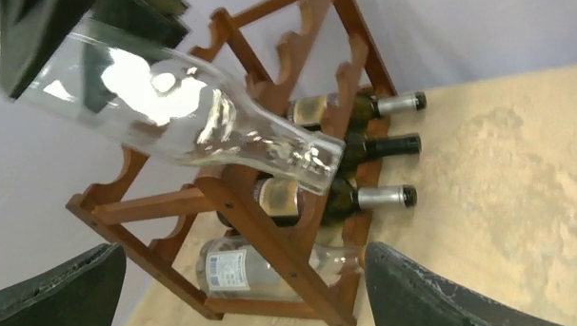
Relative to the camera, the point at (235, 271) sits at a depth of 20 inches.
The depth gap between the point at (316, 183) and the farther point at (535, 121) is 13 inches.
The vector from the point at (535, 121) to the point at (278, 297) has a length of 16 inches.
